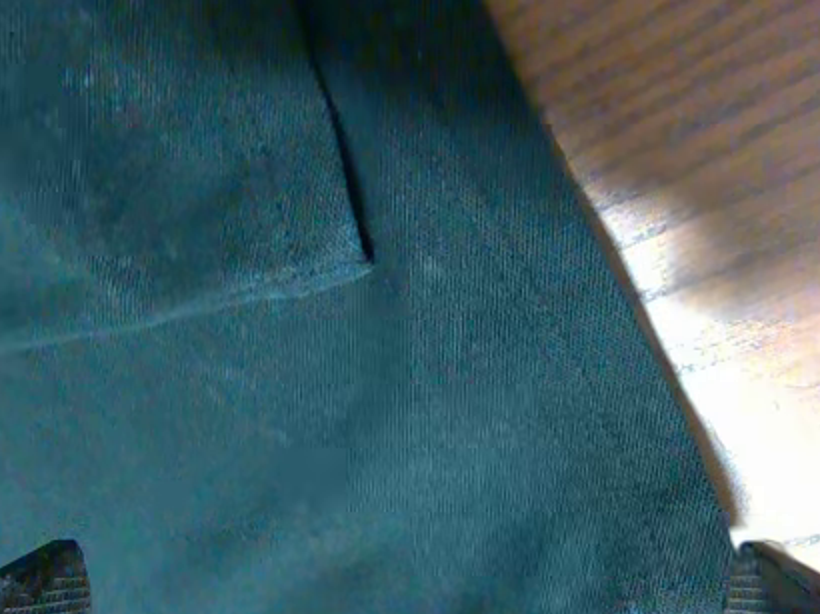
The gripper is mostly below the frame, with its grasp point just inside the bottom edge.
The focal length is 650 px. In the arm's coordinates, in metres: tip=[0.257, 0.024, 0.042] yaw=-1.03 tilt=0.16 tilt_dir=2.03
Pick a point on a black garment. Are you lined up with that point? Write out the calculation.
Black garment: at (367, 471)
Where the gripper would land: (446, 410)
Error right in the picture: about -0.019 m
Error up in the picture: about -0.019 m
Picture right, in the arm's axes = (cos(yaw), sin(yaw)) = (cos(-1.03), sin(-1.03)) = (0.515, -0.857)
Picture up, in the arm's axes = (-sin(yaw), cos(yaw)) = (0.857, 0.515)
Move = error right * picture right + error up * picture up = -0.019 * (0.515, -0.857) + (-0.019) * (0.857, 0.515) = (-0.026, 0.006) m
Target = tip + move = (0.257, 0.024) + (-0.026, 0.006) = (0.231, 0.030) m
Distance to move = sqrt((-0.026)^2 + 0.006^2) = 0.027 m
Lined up (within 0.02 m)? 0.027 >= 0.02, so no
